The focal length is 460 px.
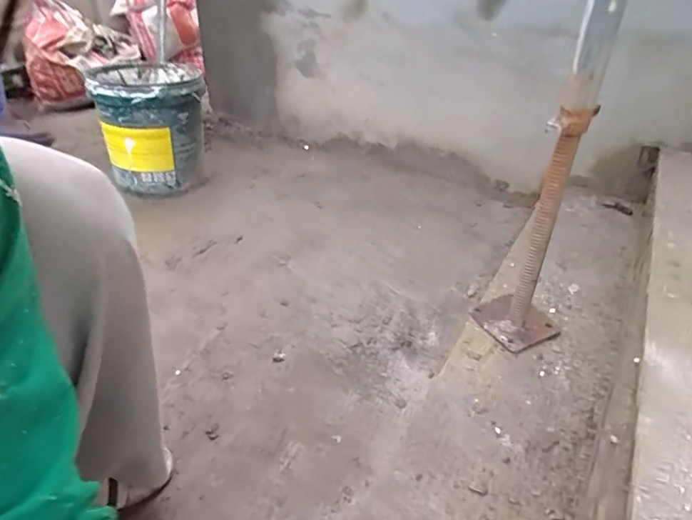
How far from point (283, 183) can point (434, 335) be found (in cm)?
78.7

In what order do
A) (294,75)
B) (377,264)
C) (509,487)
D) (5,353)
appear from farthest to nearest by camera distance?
(294,75), (377,264), (509,487), (5,353)

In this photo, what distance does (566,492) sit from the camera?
553 mm

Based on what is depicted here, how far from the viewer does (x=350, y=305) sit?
961mm

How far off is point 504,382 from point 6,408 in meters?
0.637

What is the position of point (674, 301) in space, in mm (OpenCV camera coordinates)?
(444, 56, 626)

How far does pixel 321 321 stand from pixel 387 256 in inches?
12.23

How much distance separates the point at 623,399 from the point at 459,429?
0.669ft

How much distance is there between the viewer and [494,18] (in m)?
1.053

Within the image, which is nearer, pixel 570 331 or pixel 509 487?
pixel 509 487

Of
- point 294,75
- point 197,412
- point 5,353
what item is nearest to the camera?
point 5,353

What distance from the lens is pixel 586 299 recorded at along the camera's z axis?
87.9 cm

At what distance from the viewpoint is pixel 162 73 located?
1.360m

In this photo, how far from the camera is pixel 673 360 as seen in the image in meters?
0.520

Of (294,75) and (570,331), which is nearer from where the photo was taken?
(570,331)

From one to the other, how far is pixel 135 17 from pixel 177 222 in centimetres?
141.3

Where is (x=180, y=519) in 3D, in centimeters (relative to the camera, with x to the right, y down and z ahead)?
(-20.7, 32.5, 58.1)

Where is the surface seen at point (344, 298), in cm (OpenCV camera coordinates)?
(-0.4, 8.2, 98.1)

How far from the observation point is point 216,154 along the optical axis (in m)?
1.685

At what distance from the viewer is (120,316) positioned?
0.364 metres

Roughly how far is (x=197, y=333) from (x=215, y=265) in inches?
9.86

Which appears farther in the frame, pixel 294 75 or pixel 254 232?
pixel 294 75

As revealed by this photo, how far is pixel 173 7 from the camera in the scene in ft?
7.015
